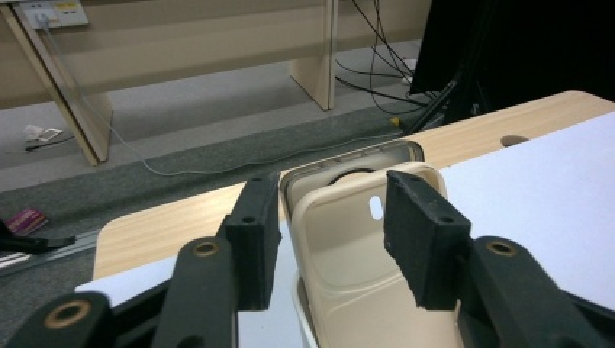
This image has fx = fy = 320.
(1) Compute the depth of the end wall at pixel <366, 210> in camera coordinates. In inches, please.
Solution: 6
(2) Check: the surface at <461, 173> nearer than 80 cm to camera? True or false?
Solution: True
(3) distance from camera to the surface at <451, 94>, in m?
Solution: 1.40
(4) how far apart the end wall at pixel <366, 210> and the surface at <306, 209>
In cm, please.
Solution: 3
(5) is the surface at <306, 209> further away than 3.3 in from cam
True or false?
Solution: True
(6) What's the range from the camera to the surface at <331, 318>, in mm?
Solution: 154
